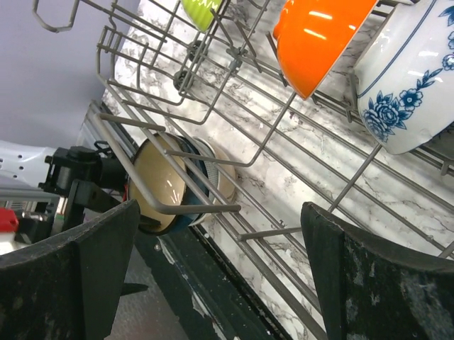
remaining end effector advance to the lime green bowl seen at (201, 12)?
281mm
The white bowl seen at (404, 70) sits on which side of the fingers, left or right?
Right
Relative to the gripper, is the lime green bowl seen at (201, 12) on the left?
Yep
